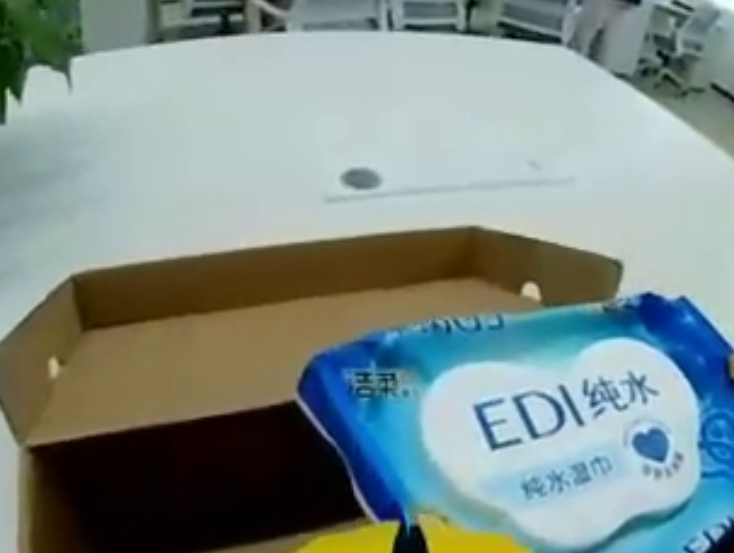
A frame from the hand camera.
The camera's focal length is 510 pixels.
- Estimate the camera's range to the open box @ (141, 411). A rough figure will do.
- 20 cm
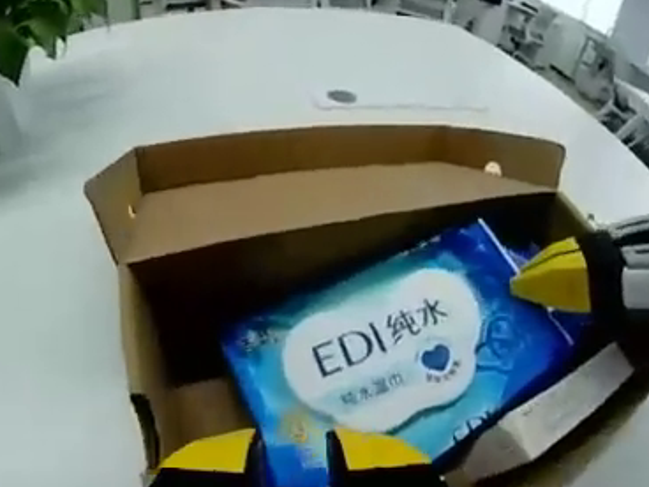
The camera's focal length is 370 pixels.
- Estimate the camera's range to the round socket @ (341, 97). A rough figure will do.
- 47 cm
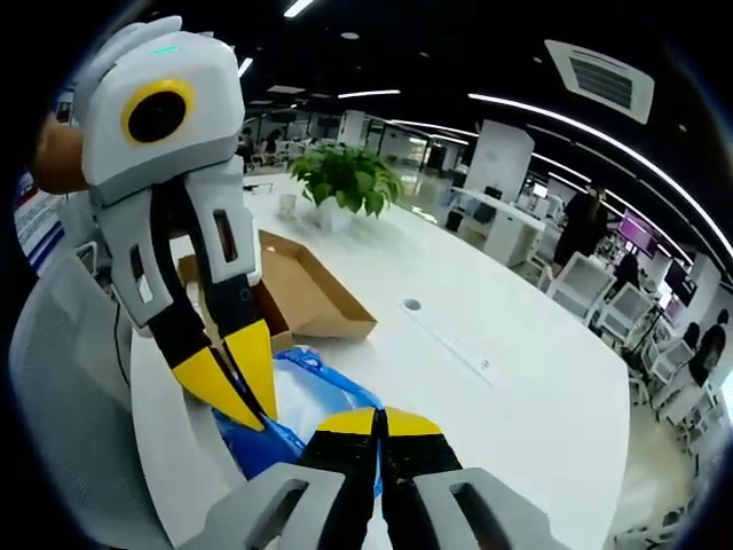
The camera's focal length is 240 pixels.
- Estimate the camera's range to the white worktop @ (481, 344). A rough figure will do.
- 49 cm
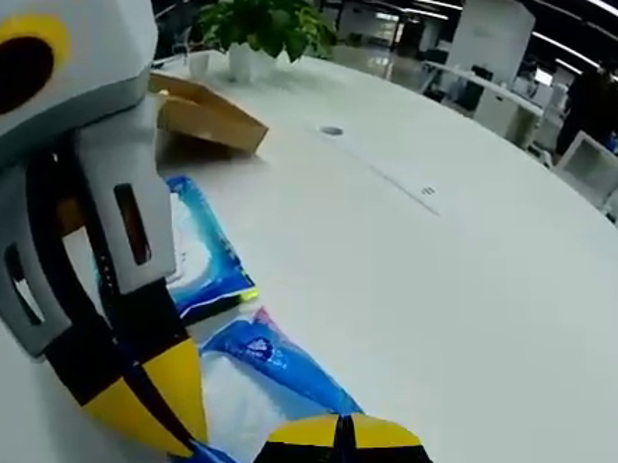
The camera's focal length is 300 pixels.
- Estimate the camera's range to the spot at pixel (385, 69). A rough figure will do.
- 462 cm
